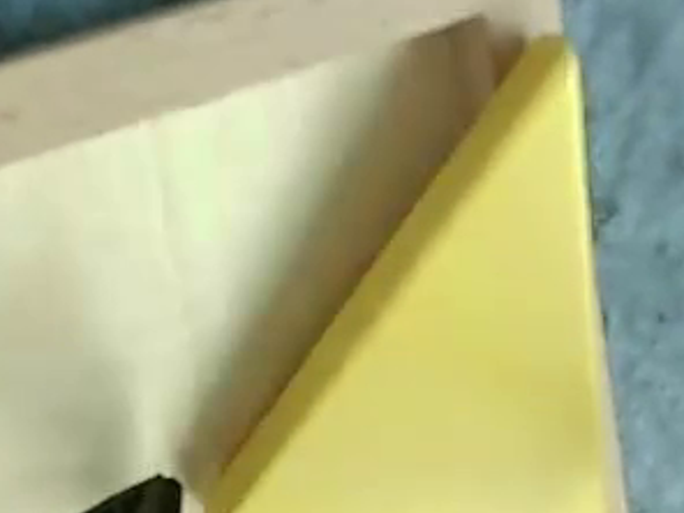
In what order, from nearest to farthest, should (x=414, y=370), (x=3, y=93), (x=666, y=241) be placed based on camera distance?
(x=3, y=93) → (x=414, y=370) → (x=666, y=241)

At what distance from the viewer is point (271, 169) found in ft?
0.381

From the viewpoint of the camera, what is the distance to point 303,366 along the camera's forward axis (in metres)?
0.123

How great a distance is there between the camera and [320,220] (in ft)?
0.396

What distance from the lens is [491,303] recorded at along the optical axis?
0.401ft

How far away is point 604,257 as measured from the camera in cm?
14.1

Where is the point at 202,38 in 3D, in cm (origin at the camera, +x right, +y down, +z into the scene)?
(-1.4, -2.2, 10.6)

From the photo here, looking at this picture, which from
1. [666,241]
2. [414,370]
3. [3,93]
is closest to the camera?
[3,93]

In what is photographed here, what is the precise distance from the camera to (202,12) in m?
0.105

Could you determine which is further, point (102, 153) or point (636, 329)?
point (636, 329)

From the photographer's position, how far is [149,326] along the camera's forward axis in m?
0.117

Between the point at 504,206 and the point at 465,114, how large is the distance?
1.3 cm

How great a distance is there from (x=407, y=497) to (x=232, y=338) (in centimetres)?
2.9

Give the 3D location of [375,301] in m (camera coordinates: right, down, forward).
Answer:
(0.004, 0.005, 0.119)

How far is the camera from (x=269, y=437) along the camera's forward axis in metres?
0.121

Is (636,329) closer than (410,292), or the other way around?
(410,292)

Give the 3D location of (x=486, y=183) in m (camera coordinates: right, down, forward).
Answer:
(0.016, -0.008, 0.117)

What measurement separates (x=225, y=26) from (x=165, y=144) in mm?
14

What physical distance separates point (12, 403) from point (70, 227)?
0.021 m

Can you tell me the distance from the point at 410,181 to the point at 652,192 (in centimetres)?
3.6

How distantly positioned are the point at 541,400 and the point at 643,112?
0.128ft

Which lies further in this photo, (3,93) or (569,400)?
(569,400)

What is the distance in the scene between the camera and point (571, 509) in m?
0.137
